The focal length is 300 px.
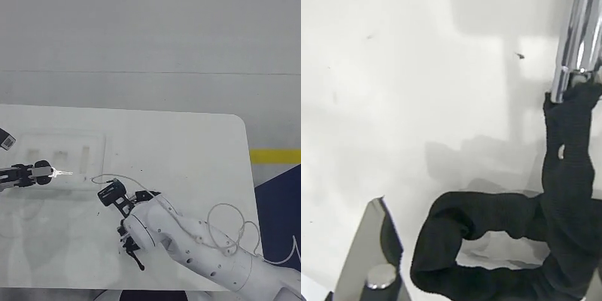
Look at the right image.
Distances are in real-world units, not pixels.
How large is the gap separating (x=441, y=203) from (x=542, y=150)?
0.202 ft

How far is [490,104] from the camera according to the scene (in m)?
0.15

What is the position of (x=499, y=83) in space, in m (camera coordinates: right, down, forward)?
(0.022, -0.031, 0.147)

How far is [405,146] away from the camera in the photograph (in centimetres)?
17.7

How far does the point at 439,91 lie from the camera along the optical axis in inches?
6.25

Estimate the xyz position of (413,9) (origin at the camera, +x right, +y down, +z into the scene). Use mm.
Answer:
(-16, -62, 149)

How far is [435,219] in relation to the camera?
16.4cm

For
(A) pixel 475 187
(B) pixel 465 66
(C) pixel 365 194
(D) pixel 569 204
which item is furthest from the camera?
(C) pixel 365 194

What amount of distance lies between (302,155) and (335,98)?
47 millimetres

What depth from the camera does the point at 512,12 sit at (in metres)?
0.14

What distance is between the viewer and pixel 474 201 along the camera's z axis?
0.16m

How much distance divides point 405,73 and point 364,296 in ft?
0.36

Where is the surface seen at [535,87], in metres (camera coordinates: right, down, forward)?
(0.039, -0.030, 0.142)

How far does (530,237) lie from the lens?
0.519 feet

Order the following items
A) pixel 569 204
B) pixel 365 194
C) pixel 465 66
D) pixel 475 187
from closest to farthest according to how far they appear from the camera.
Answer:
pixel 569 204
pixel 465 66
pixel 475 187
pixel 365 194

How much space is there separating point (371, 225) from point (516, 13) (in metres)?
0.10

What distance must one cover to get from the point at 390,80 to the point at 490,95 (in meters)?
0.05

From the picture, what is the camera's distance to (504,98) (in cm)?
14.9

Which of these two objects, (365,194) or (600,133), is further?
(365,194)

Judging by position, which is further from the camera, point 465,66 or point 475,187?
point 475,187

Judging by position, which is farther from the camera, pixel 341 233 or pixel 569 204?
pixel 341 233

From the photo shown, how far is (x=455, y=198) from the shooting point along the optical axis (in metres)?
0.17

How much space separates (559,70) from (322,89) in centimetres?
12.4
